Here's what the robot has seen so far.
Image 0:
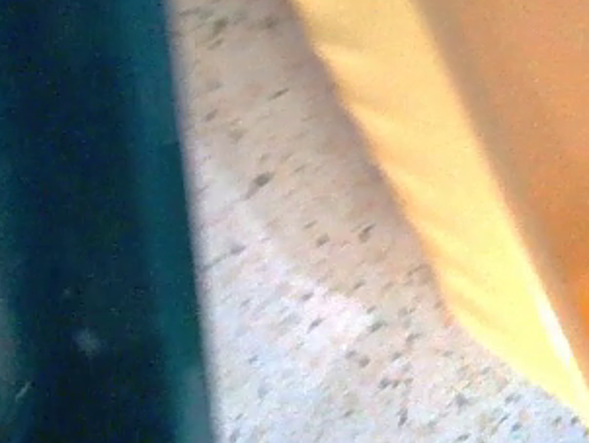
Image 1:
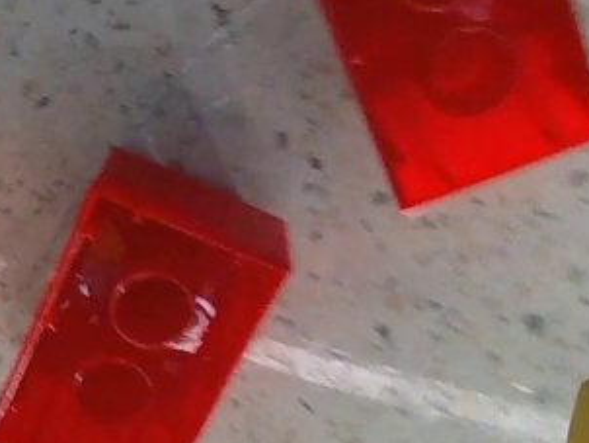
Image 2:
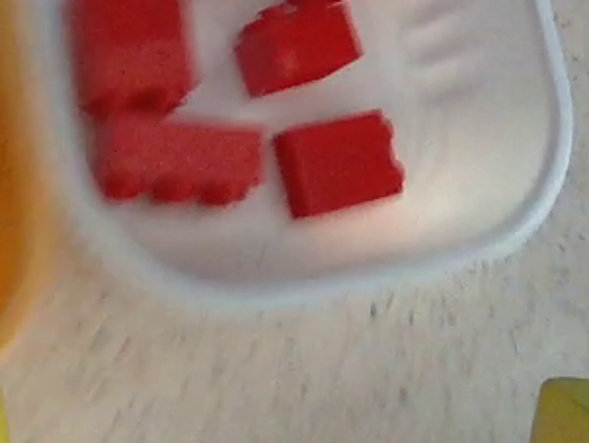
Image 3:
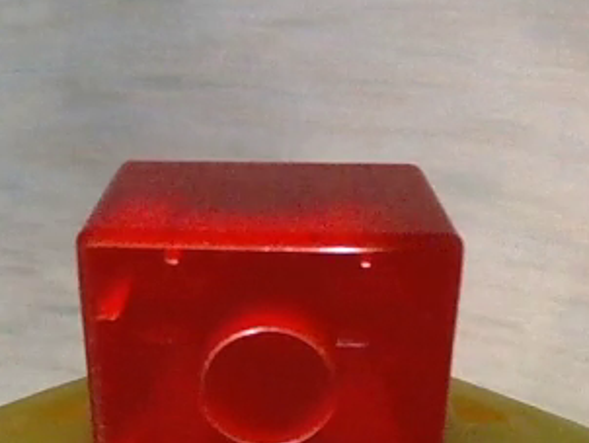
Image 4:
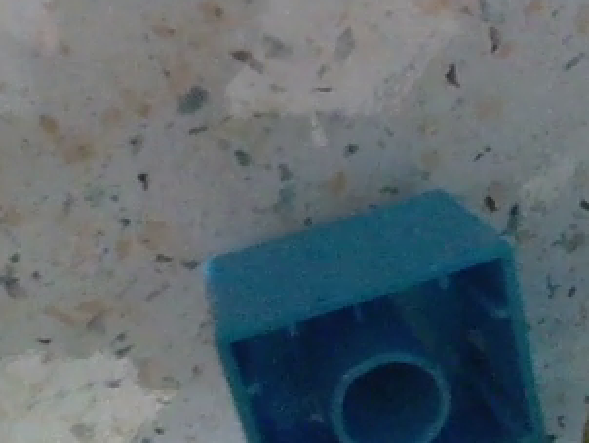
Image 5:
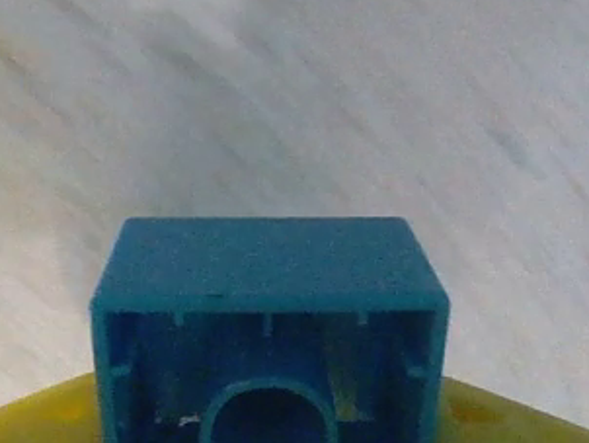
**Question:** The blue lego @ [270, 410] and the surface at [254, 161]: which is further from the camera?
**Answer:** the surface at [254, 161]

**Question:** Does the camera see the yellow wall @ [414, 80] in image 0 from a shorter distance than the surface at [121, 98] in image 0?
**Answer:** no

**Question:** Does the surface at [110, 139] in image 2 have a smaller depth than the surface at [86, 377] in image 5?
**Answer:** no

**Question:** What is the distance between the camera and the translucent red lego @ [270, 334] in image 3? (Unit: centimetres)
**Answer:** 5.8 centimetres

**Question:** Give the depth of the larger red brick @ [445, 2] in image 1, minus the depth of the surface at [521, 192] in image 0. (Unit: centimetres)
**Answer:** -2.2 centimetres

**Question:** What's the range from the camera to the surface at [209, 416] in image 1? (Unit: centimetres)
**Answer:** 12.1 centimetres

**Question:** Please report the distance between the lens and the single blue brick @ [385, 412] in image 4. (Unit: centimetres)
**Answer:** 8.7 centimetres

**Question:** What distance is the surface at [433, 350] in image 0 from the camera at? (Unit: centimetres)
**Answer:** 21.6 centimetres

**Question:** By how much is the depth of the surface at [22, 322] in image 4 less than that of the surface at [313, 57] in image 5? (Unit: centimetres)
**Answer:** 2.7 centimetres

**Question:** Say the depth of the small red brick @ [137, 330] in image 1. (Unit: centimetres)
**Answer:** 11.7 centimetres

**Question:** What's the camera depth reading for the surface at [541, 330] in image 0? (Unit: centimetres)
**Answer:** 14.3 centimetres

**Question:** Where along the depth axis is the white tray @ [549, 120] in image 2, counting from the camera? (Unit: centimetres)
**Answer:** 24.4 centimetres

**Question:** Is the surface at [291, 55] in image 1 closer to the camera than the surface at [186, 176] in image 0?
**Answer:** no

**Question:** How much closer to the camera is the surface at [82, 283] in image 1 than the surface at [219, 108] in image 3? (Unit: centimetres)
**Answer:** 2.0 centimetres

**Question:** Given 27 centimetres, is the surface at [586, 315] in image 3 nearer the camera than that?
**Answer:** yes

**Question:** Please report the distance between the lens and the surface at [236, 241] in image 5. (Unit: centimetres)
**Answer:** 7.8 centimetres

